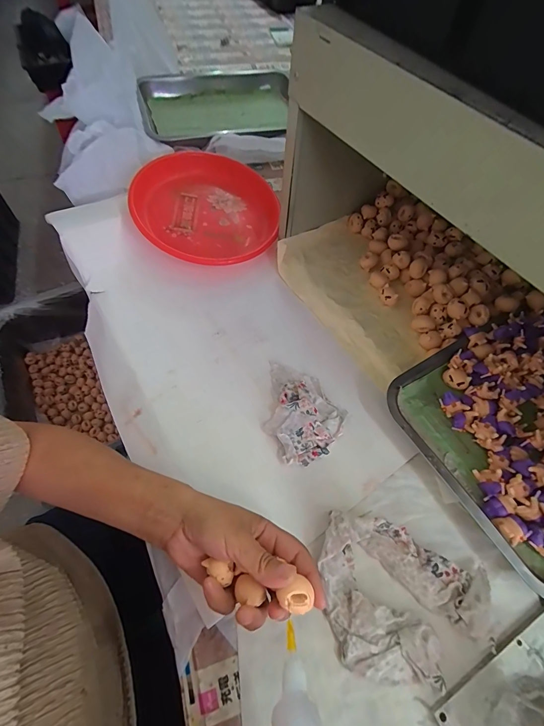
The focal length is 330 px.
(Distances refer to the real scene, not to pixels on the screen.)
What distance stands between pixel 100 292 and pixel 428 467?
501mm

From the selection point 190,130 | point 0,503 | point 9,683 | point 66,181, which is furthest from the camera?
point 190,130

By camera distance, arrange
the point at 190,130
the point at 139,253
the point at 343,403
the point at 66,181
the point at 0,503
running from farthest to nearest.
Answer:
1. the point at 190,130
2. the point at 66,181
3. the point at 139,253
4. the point at 343,403
5. the point at 0,503

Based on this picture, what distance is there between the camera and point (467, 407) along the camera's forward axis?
39.4cm

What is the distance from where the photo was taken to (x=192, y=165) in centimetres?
57.9

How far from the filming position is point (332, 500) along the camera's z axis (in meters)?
0.361

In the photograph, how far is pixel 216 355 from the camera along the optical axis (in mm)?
443

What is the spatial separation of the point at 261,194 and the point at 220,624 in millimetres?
609

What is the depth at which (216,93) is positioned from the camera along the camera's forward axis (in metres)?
0.754

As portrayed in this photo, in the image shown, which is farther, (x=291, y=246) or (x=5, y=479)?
(x=291, y=246)

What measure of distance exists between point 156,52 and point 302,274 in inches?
19.43

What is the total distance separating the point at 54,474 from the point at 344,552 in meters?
0.298

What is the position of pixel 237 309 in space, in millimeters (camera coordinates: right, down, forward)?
(-51, -78, 478)

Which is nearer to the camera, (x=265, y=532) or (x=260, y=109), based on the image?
(x=265, y=532)

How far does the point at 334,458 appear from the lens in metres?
0.380

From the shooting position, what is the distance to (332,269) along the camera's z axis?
1.691 ft

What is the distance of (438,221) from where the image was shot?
52.4 cm

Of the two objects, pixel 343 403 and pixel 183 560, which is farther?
pixel 343 403

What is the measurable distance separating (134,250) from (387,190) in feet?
1.360

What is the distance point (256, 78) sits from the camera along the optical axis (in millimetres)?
767

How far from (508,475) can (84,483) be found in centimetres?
43.9

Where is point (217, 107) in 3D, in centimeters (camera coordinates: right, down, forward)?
(-12.8, -60.2, 77.5)

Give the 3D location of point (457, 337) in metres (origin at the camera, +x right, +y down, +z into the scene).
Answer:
(0.251, -0.034, 0.444)
